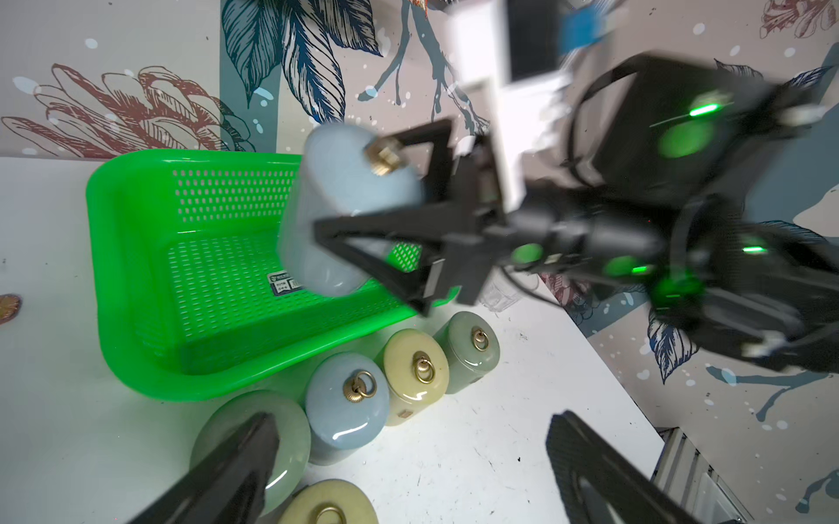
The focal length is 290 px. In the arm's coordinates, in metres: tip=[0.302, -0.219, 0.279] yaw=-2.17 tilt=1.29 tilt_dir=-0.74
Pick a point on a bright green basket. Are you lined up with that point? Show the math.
Bright green basket: at (199, 330)
Spot straight below the gripper: (303, 505)
Offset right in the image ≈ -0.133 m
Offset up in the image ≈ 0.144 m
Image right, in the arm's axes = (cos(yaw), sin(yaw)) = (cos(-2.17), sin(-2.17)) = (-0.564, -0.826)
Image up, in the arm's axes = (-sin(yaw), cos(yaw)) = (0.826, -0.564)
Move = offset right × image right + offset up × image up = -0.133 × (-0.564, -0.826) + 0.144 × (0.826, -0.564) = (0.194, 0.029) m
Goal = tip + move = (0.302, -0.219) + (0.194, 0.029) = (0.496, -0.190) m
Distance to move = √(0.194² + 0.029²) = 0.196 m
Lined up (within 0.02 m)? 0.196 ≥ 0.02, so no
